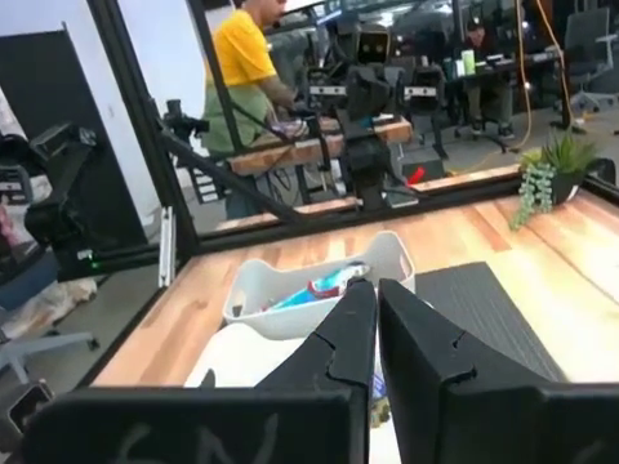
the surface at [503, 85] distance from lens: 4041 millimetres
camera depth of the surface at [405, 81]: 542 millimetres
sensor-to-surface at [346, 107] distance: 542 millimetres
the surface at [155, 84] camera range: 3669 millimetres
